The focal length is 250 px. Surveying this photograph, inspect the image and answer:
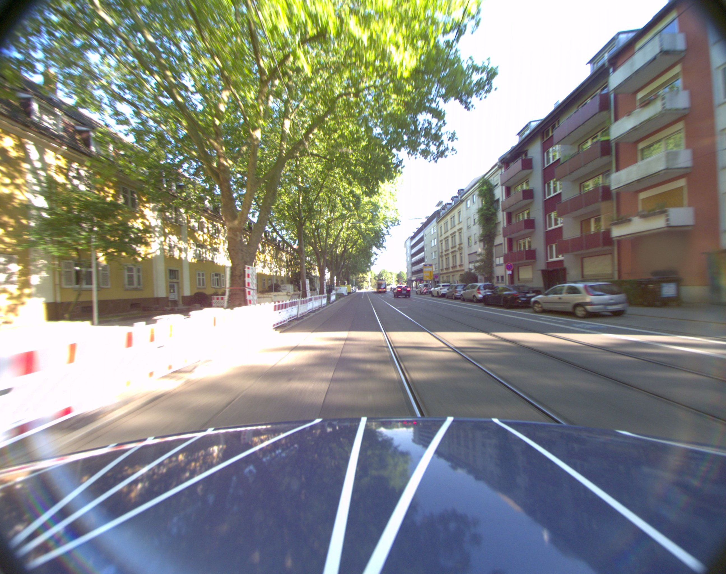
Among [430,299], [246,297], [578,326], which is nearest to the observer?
[578,326]

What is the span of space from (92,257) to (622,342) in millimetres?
23253

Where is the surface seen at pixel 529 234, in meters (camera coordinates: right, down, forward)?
(15.90, -5.34, 24.61)

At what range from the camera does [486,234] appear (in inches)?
1199

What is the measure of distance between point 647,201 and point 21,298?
108ft

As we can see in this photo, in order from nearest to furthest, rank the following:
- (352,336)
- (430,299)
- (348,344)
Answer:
(348,344), (352,336), (430,299)

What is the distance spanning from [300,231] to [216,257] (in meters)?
12.4

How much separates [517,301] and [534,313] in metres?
2.01

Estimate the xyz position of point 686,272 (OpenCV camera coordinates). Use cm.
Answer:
(1553, -84, 1229)

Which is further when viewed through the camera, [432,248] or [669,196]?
[432,248]

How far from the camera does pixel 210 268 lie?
28274mm

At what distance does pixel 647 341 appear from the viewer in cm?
687

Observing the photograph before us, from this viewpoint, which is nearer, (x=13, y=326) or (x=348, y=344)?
(x=348, y=344)

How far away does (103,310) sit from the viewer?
16545 mm

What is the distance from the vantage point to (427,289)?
4116 centimetres

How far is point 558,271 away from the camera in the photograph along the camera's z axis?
69.8 ft

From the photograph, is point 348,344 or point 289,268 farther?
point 289,268

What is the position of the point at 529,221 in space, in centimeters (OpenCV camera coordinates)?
(1518, -629, 2348)

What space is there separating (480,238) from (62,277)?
38.4m

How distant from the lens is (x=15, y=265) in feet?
40.8

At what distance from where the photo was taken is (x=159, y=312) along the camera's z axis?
1898 centimetres

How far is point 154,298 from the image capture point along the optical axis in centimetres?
2052

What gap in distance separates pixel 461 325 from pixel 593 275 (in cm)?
1466
